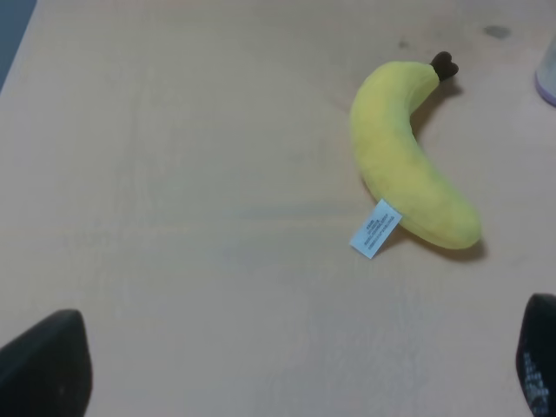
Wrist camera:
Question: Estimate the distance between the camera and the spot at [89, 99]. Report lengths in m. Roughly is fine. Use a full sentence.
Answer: The photo places the spot at [89, 99] at a depth of 0.44 m.

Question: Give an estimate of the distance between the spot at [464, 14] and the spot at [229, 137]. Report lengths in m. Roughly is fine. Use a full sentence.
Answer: The estimated distance from the spot at [229, 137] to the spot at [464, 14] is 0.27 m.

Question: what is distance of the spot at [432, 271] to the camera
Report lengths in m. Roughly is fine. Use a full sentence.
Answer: The camera sees the spot at [432, 271] at a depth of 0.37 m.

